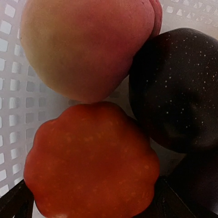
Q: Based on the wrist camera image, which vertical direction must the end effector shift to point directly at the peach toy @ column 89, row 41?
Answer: It's up.
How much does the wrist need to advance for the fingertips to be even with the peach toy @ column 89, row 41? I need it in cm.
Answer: 0.5 centimetres or so.
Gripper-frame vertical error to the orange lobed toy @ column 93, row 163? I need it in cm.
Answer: Estimate: 2.2 centimetres up.
